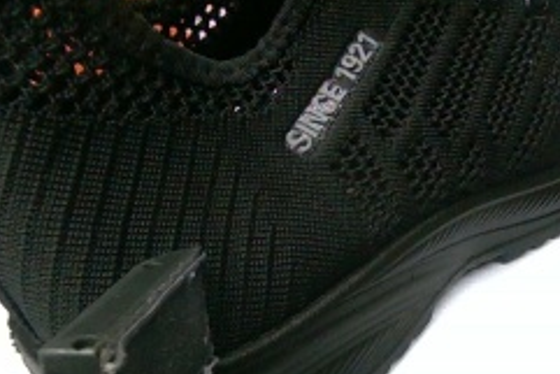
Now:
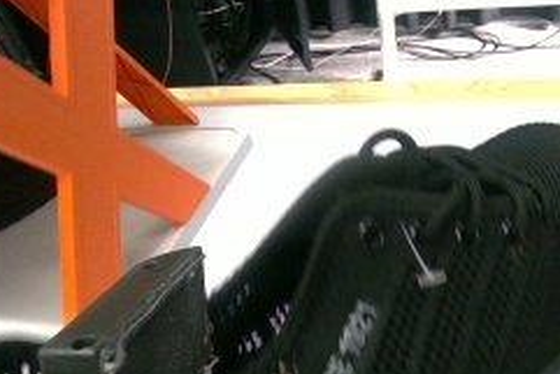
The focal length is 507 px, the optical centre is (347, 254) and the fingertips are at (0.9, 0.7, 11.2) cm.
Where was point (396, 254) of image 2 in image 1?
out of view
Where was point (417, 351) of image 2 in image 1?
[422, 95]
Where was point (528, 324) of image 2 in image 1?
[548, 108]
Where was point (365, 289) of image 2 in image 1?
[368, 15]
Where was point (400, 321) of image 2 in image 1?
[405, 61]
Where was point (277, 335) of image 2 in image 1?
[265, 37]
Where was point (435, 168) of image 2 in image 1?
out of view
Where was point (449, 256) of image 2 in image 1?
[465, 9]
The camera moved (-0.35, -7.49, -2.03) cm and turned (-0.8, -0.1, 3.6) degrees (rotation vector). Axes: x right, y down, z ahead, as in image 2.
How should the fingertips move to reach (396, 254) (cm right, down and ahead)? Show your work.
In image 1: out of view, so can't triangulate
Estimated depth ~ 15.8 cm
Right of the camera = (x - centre x) * depth / focal length = (396 - 347) * 15.8 / 507 = 1.5 cm
Down from the camera = (y - centre y) * depth / focal length = (254 - 254) * 15.8 / 507 = 0.0 cm
From the fingertips = (right, down, depth) - fingertips = (1.5, 0.0, 15.8) - (0.9, 0.7, 11.2) = (0.6, -0.7, 4.6) cm
If I closed now, would that point be between the fingertips? no
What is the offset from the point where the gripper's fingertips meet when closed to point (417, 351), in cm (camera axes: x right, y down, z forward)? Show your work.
In image 1: (422, 95)
Lens distortion: small
Without the rotation = (422, 95) rotated by (0.8, 0.1, -3.6) degrees = (413, 83)
Parallax in y = 83 - 351 = -268 px
Pixels from centre = 83 - 254 = -171 px
Depth = (focal length * move down - pixels from centre * move ahead) / parallax = (507 * (-7.49) - (-171) * (-2.03)) / (-268) = (-3797.43 - 347.13) / (-268) = -4144.56 / (-268) = 15.5 cm
Right of the camera = (x - centre x) * depth / focal length = (417 - 347) * 15.5 / 507 = 2.1 cm
Down from the camera = (y - centre y) * depth / focal length = (351 - 254) * 15.5 / 507 = 3.0 cm
From the fingertips = (right, down, depth) - fingertips = (2.1, 3.0, 15.5) - (0.9, 0.7, 11.2) = (1.2, 2.3, 4.3) cm
If I closed now, would that point be between the fingertips? no
